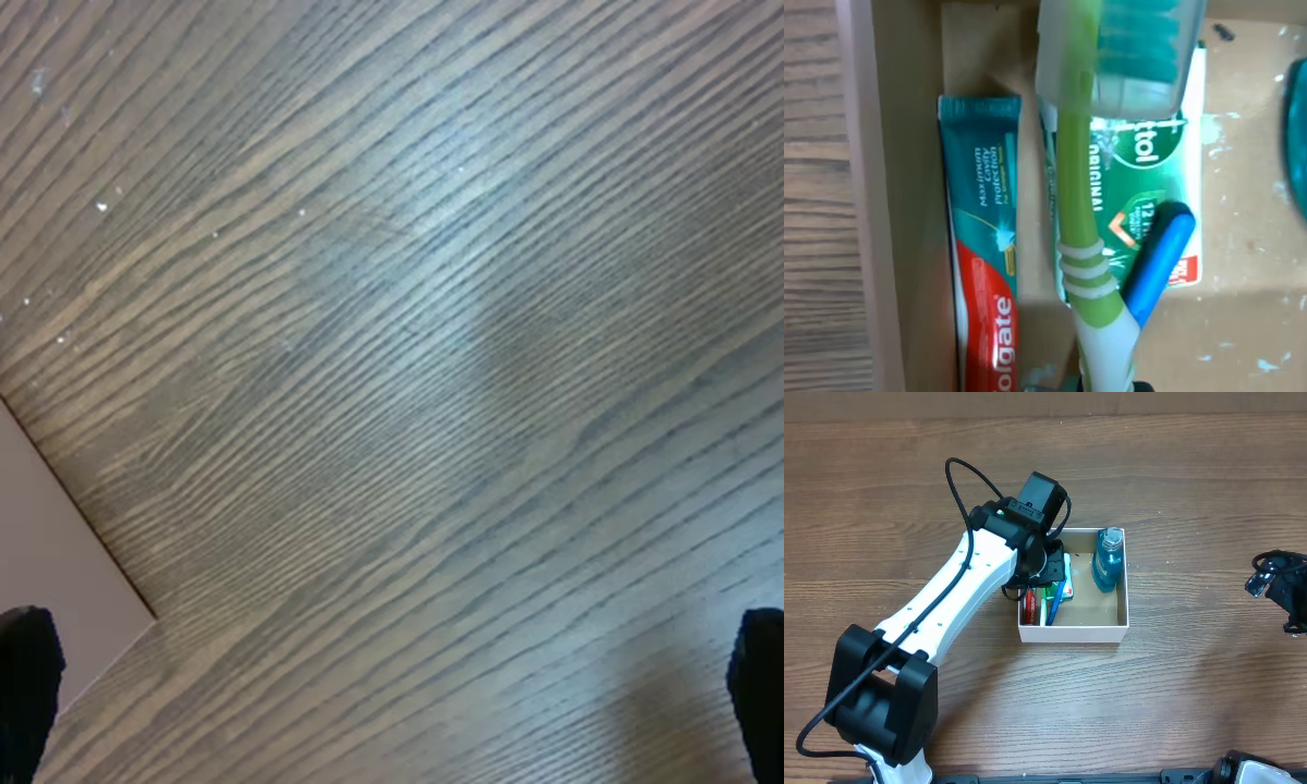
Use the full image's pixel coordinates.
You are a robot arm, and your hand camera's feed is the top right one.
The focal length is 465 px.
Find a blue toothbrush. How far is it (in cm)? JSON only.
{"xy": [1153, 260], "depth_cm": 15.9}
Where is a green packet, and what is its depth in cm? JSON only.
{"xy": [1145, 167], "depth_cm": 15.8}
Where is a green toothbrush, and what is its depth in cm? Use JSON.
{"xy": [1079, 224], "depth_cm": 7.9}
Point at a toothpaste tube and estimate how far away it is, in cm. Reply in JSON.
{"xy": [987, 322], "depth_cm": 17.1}
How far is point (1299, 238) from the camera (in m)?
0.211
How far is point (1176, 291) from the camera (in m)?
0.207
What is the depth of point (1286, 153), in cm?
19.8
